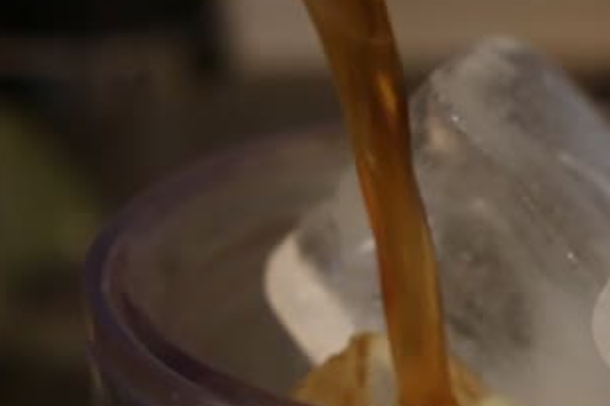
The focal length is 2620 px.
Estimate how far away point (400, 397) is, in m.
0.236
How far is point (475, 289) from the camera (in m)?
0.252
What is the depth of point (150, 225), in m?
0.261
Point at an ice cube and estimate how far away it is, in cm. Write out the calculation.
Location: (489, 233)
Edge pixels: (314, 361), (605, 122)
Apparent size = √((605 − 314)² + (361 − 122)²) = 377 px
Physical size ≈ 3.7 cm
Depth = focal length × physical size / apparent size = 2620 × 3.7 / 377 = 25.7 cm
